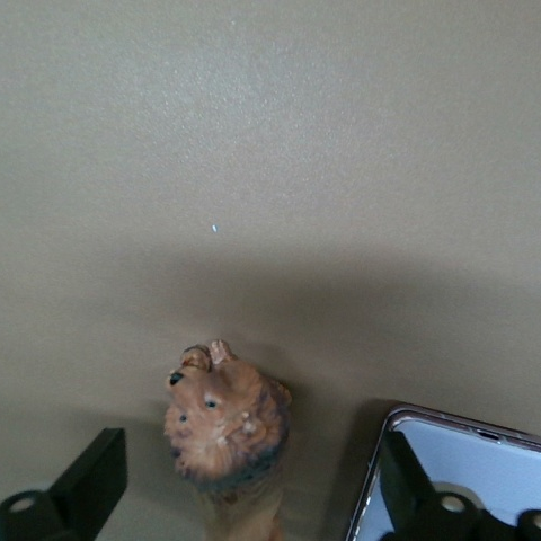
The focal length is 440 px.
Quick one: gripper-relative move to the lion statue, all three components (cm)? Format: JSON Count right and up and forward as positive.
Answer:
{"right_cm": -0.3, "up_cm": 3.2, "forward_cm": -5.7}
